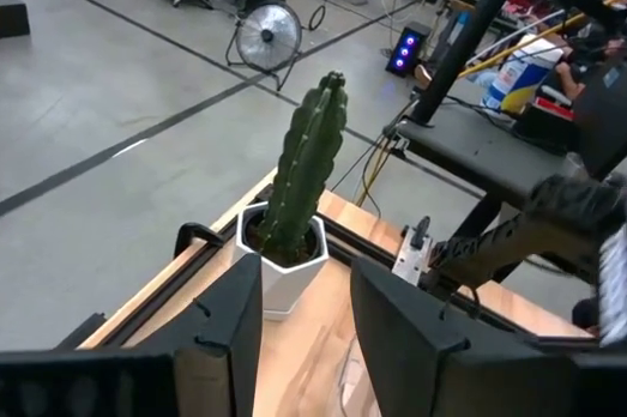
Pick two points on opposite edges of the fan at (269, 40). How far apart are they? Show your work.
Real size ≈ 53.4 cm
Edges: (236, 23), (296, 55)
Apparent size = √((296 − 236)² + (55 − 23)²) = 68 px
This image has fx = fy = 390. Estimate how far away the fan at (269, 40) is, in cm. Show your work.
Distance from the camera = focal length × real size ÷ apparent size = 390 × 53.4 ÷ 68 = 306.3 cm
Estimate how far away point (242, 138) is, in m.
2.513
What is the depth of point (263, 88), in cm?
311.6
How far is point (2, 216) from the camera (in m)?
1.621
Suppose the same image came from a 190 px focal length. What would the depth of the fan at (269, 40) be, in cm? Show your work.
Distance from the camera = focal length × real size ÷ apparent size = 190 × 53.4 ÷ 68 = 149.2 cm
